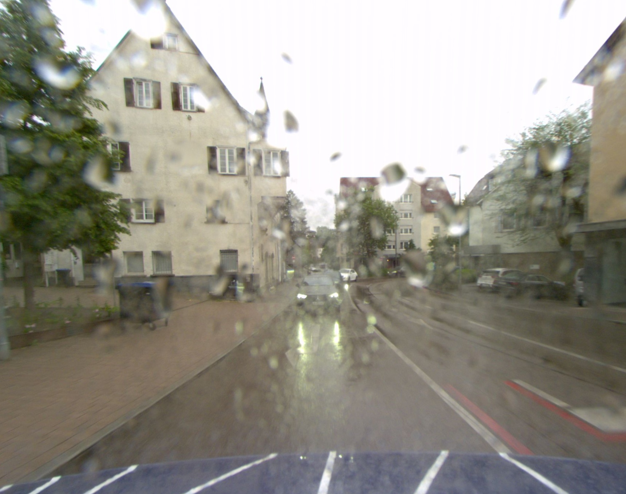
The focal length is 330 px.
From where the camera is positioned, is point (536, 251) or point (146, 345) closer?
point (146, 345)

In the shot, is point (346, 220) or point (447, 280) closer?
point (447, 280)

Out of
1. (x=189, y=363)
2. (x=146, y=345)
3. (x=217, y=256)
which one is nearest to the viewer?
(x=189, y=363)

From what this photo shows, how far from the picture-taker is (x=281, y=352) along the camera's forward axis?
730cm

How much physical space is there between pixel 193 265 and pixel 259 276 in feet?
11.6

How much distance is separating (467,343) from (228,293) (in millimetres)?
12053

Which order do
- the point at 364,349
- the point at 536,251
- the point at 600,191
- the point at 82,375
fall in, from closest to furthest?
the point at 82,375 < the point at 364,349 < the point at 600,191 < the point at 536,251

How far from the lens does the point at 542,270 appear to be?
72.0 feet

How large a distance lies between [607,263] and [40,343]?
56.0ft

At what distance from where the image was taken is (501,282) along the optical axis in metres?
17.8

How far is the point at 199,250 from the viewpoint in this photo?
1860cm

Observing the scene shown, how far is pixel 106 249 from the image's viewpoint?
9850 mm

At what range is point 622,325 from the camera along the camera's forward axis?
8.57 meters

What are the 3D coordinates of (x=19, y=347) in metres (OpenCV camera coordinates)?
(-5.88, 2.06, 6.89)

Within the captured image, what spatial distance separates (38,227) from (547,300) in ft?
74.0

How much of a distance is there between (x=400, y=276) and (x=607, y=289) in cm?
3650

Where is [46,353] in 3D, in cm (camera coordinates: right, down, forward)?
(-555, 225, 711)

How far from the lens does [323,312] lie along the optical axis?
13.8 meters

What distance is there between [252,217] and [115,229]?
30.0 feet

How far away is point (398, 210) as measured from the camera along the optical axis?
189 ft

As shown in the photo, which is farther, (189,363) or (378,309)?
(378,309)

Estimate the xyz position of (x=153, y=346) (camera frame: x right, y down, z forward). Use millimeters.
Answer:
(-3731, 2378, 7881)

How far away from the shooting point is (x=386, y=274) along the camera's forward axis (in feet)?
166
